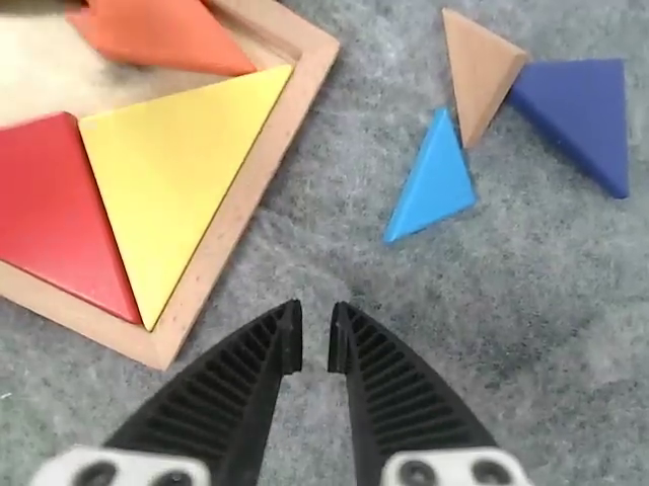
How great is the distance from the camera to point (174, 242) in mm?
146

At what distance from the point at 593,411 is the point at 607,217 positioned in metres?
0.073

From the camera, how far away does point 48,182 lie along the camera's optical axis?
140mm

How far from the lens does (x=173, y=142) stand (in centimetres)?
14.5

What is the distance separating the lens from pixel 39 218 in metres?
0.139

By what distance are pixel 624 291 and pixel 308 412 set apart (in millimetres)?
125

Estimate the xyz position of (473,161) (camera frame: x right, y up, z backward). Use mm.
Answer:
(50, 30, -165)

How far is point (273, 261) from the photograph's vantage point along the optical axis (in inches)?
6.20

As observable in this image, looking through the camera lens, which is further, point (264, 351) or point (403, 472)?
point (264, 351)

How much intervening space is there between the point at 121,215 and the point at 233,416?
84 millimetres

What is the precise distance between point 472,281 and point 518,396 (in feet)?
0.151

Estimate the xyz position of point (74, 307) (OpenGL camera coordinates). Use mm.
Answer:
(-80, -20, -142)

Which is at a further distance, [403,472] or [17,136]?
[17,136]

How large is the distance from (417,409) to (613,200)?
128 mm

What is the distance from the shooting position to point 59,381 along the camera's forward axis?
15.1cm

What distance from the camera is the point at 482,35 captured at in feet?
0.496

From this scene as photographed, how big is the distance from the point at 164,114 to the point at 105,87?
23mm

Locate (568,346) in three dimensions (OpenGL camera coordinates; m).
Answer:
(0.086, -0.038, -0.170)

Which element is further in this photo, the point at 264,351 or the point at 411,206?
the point at 411,206

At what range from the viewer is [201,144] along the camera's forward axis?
0.146m

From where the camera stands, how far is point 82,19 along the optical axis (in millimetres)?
138

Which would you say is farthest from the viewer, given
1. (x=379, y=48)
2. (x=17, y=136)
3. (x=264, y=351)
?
(x=379, y=48)

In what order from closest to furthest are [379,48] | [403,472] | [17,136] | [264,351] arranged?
1. [403,472]
2. [264,351]
3. [17,136]
4. [379,48]
